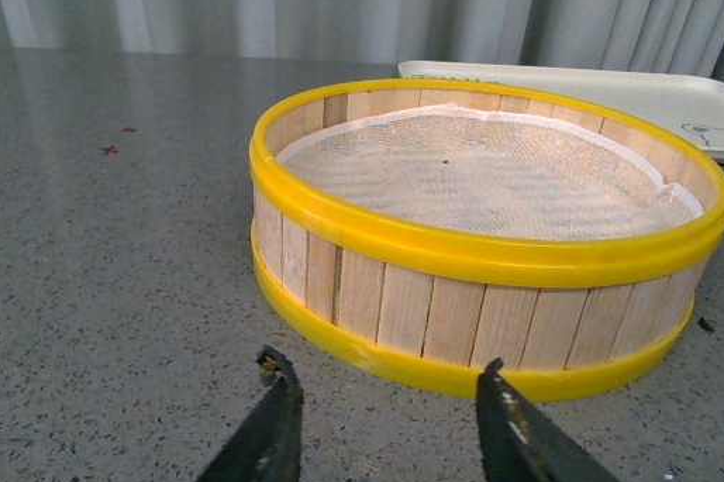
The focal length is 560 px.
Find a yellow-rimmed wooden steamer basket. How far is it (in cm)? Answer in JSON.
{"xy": [416, 302], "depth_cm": 19.5}
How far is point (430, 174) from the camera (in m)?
0.324
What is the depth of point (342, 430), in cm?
19.5
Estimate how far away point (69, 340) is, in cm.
22.7
